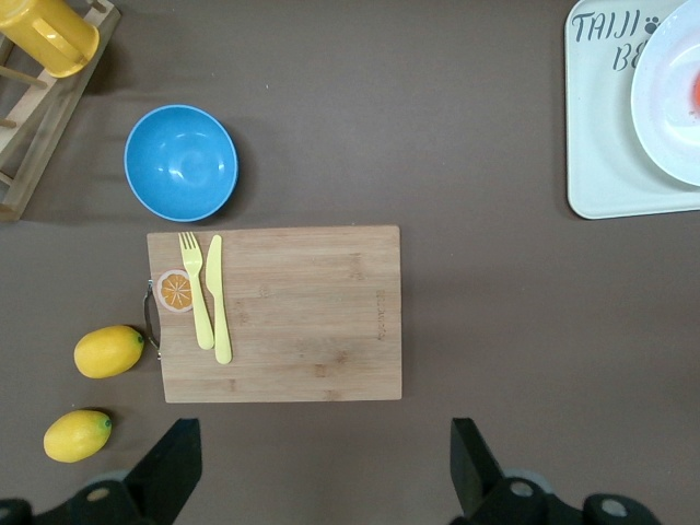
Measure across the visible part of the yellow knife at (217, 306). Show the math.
Physical size: about 16.9 cm
Opposite edges: (212, 238), (222, 363)
Size in the image = sqrt((222 - 212)^2 + (363 - 238)^2) = 125 px
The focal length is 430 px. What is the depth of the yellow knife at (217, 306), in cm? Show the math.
Distance = focal length * physical size / size in the image = 430 * 16.9 / 125 = 58.1 cm
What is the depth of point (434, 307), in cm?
56.7
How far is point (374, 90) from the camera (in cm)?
52.7
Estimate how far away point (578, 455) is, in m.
0.59
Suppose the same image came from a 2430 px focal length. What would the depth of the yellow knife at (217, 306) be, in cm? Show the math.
Distance = focal length * physical size / size in the image = 2430 * 16.9 / 125 = 328.5 cm
